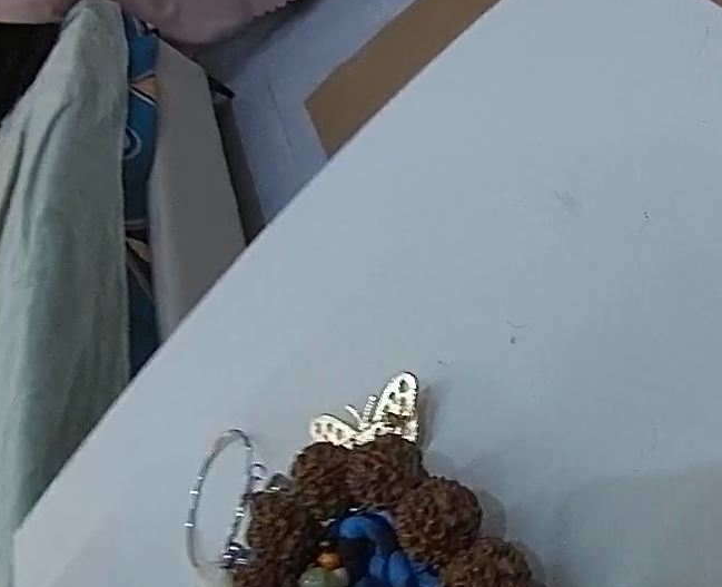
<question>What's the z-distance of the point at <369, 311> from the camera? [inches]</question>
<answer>8.4</answer>
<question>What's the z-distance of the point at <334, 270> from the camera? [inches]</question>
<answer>9.3</answer>
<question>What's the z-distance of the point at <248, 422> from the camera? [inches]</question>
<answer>9.3</answer>
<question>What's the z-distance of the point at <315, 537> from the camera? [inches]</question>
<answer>6.3</answer>
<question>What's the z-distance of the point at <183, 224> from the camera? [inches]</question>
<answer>35.2</answer>
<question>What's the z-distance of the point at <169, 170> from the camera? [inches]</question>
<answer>38.9</answer>
